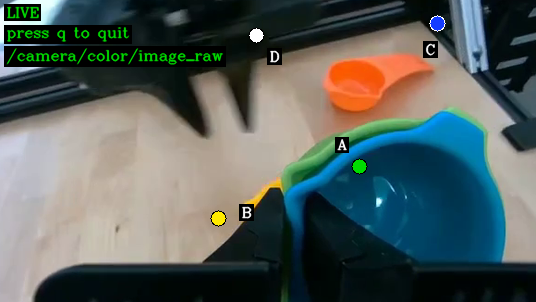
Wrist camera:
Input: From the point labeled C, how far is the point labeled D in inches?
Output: 12.9 in
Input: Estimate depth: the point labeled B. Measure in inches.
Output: 10.3 in
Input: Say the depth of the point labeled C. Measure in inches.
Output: 15.0 in
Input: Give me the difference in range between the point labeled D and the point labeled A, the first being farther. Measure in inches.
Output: 1.9 in
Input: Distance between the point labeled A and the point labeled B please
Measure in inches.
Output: 6.9 in
